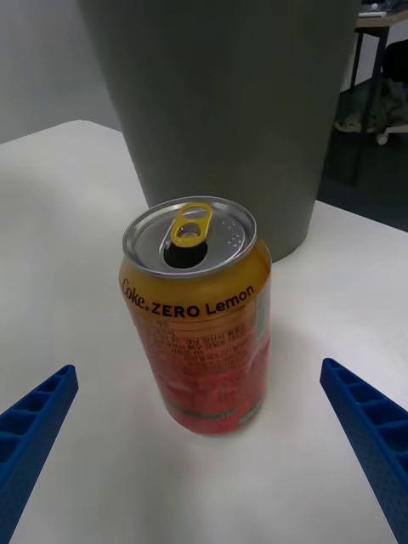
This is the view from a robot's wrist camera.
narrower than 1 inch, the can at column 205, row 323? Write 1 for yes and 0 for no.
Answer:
0
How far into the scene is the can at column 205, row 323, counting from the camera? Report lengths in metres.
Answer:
0.126 metres
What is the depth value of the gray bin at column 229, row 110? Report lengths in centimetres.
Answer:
20.9 centimetres
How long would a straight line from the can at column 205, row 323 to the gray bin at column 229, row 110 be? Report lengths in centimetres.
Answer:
14.8 centimetres
